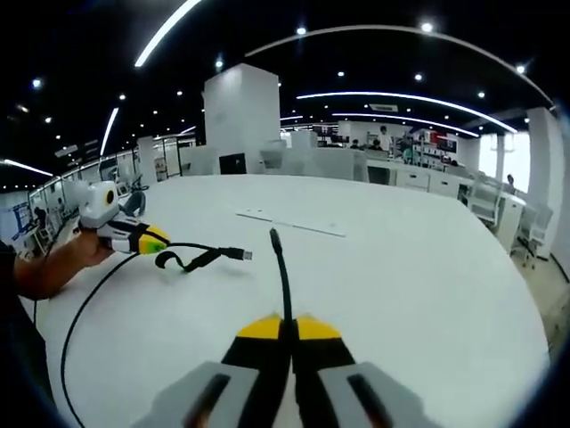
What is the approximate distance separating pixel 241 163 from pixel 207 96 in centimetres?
153.8

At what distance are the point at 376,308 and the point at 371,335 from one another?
0.040 m

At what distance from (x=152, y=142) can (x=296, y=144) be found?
19.797 ft

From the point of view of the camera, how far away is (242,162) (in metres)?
2.711

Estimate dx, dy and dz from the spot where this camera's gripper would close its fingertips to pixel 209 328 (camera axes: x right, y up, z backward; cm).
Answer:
(-9.5, -5.5, -4.2)

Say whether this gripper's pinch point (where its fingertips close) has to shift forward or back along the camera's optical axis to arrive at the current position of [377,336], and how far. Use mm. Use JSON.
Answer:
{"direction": "forward", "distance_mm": 23}

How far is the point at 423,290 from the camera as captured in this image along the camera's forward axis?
197 millimetres

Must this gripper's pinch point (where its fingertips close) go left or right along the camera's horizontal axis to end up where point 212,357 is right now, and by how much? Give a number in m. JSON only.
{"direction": "left", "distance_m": 0.082}

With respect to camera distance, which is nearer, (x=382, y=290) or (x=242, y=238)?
(x=382, y=290)

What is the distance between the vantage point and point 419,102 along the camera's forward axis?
347.8 cm

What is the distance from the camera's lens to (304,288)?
0.755 feet

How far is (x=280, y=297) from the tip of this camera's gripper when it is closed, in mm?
97

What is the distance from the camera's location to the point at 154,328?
0.156 m

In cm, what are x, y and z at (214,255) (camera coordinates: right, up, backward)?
(-12.5, -5.1, -30.5)

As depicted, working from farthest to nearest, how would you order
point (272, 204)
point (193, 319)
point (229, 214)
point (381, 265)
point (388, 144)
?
point (388, 144)
point (272, 204)
point (229, 214)
point (381, 265)
point (193, 319)

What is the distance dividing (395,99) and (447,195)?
4225mm

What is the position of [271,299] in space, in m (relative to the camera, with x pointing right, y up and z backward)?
(-0.019, -0.088, -0.215)

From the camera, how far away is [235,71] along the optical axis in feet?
7.022

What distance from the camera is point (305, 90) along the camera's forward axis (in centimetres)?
405.8

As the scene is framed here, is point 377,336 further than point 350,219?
No

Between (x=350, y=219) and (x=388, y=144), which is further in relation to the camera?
(x=388, y=144)

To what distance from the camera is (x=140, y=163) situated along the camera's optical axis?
4.962 meters

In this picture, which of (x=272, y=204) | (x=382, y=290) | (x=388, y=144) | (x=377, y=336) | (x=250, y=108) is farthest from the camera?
(x=388, y=144)

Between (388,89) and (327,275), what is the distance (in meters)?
5.178

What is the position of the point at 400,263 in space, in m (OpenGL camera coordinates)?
(0.182, -0.060, -0.259)

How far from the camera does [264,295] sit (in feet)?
0.724

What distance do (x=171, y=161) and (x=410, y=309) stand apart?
712.6 cm
